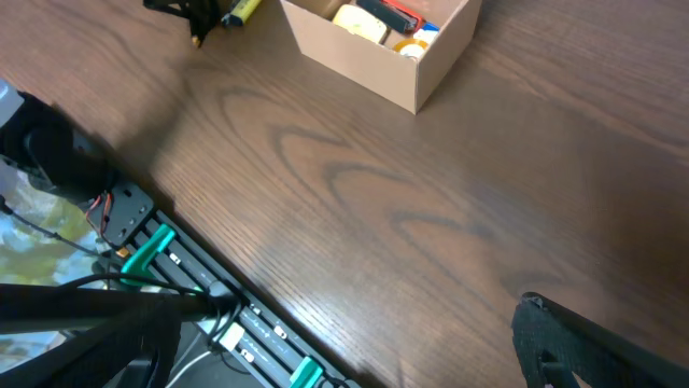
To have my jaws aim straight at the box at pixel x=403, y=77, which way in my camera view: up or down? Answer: Up.
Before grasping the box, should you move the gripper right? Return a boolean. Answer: True
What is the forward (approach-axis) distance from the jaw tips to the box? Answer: Approx. 34.0 centimetres.
